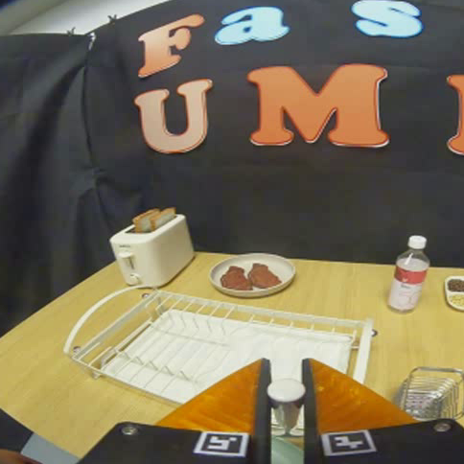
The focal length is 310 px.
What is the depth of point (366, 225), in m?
0.76
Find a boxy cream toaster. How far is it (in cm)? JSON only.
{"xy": [155, 254], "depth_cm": 66.6}
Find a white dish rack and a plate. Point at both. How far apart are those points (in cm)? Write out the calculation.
White dish rack: pixel (180, 340), depth ≈ 51.3 cm
Plate: pixel (283, 268), depth ≈ 74.2 cm
Difference across the image ≈ 22.7 cm
Depth difference = 74.2 − 51.3 = 22.9 cm
Total distance = √(difference across the image² + depth difference²) = √(22.7² + 22.9²) = 32.2 cm
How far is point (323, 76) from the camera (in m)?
0.61
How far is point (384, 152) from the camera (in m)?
0.66
